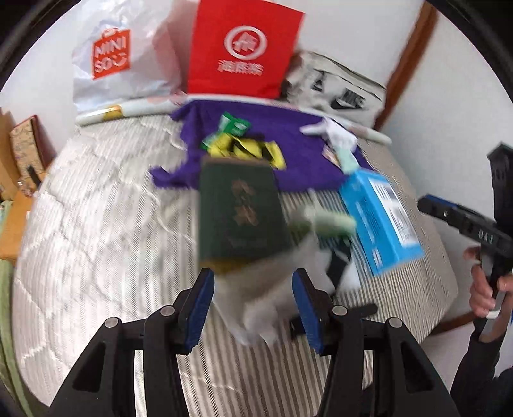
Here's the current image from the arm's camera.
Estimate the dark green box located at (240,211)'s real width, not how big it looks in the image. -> approx. 75 mm
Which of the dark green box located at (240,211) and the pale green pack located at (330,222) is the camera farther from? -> the pale green pack
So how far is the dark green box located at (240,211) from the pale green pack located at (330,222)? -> approx. 104 mm
